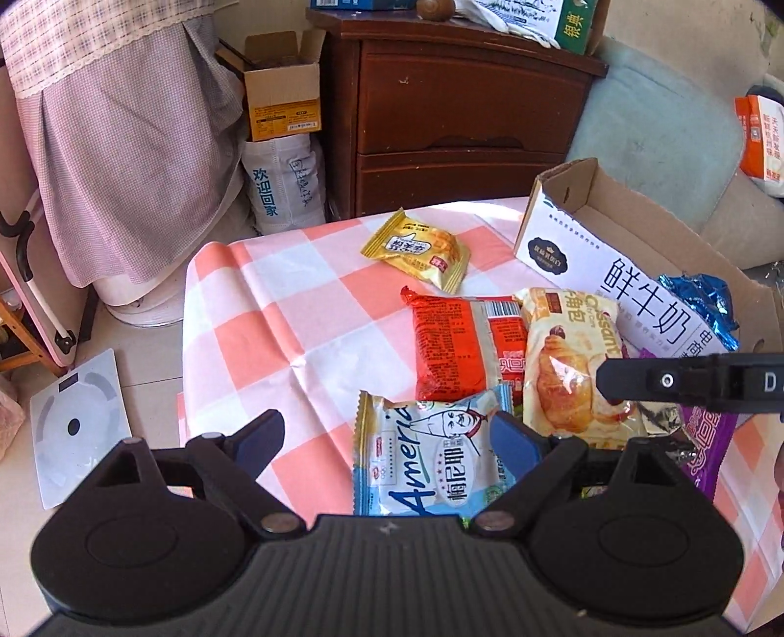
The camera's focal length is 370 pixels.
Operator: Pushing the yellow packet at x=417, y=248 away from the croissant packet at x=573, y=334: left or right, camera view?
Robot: left
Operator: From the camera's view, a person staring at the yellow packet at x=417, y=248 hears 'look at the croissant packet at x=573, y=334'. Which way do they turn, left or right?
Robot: right
